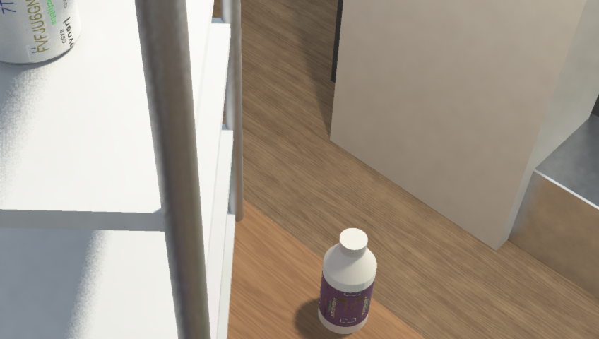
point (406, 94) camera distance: 6.6 ft.
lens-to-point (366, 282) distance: 2.7 ft.
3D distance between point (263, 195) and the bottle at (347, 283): 4.6 ft.
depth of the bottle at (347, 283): 2.7 ft.
